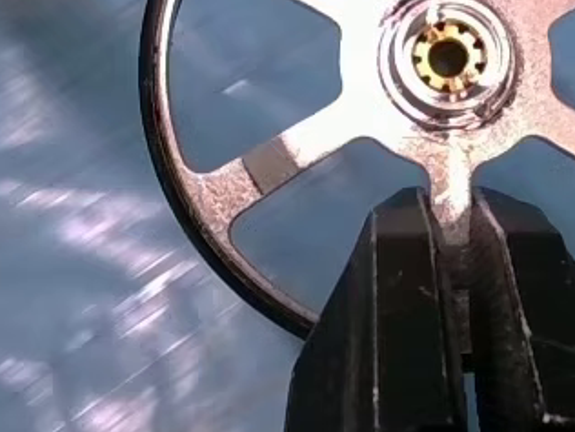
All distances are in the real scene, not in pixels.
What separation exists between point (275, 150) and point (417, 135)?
0.019 m

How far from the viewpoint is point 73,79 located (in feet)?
0.655

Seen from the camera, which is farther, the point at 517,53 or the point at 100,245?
the point at 100,245

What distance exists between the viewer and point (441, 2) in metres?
0.095

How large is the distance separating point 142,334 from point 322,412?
10.8cm

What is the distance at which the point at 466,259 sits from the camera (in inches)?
3.66

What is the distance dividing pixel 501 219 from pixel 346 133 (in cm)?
2.5

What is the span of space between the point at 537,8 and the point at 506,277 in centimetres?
4.2

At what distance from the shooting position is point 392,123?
96 millimetres

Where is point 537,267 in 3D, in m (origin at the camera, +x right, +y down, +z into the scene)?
(0.026, 0.005, 0.074)

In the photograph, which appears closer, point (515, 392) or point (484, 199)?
point (515, 392)

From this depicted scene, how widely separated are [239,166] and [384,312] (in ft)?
0.114

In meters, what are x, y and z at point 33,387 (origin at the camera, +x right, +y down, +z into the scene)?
(-0.055, 0.037, 0.168)

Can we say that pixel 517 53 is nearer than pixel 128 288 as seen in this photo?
Yes

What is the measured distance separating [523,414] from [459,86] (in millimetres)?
47

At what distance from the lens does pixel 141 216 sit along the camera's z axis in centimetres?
18.0

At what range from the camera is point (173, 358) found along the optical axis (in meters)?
0.164

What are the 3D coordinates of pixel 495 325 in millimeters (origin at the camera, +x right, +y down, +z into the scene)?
(22, 11, 75)

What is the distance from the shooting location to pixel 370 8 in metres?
0.096

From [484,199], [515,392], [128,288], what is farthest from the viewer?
[128,288]

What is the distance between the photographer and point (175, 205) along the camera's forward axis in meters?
0.098

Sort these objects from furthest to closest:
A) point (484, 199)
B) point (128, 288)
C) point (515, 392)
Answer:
point (128, 288) > point (484, 199) > point (515, 392)

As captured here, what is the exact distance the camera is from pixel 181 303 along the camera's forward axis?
0.170 m
